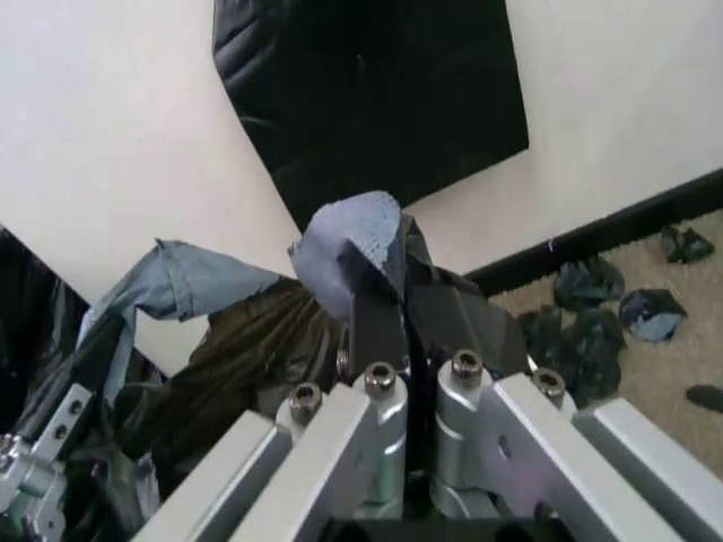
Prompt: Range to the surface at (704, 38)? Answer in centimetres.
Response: Approximately 41.2cm.

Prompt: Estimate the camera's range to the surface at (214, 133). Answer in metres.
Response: Its depth is about 0.492m.

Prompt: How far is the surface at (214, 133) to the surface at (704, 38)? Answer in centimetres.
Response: Close to 59.5cm.

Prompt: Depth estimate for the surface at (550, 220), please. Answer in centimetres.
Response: It's 54.7cm away.

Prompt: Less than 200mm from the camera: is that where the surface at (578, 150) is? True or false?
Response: False

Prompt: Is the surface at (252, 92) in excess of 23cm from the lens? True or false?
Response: True

